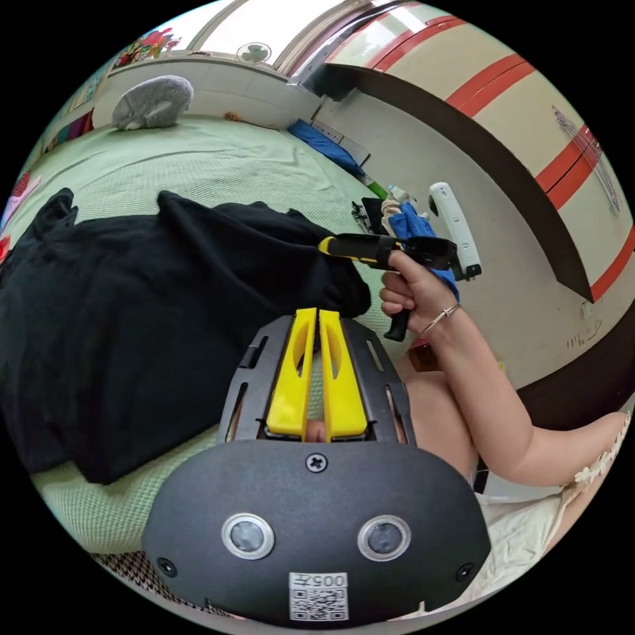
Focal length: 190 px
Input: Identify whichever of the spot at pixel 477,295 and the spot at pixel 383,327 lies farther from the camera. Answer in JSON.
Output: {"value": "spot at pixel 477,295"}
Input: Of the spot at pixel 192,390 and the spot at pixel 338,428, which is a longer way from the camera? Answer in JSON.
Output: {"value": "spot at pixel 192,390"}
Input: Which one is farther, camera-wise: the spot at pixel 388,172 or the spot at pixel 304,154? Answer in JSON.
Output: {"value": "spot at pixel 388,172"}
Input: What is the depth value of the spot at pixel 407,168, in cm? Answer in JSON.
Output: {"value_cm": 93.5}
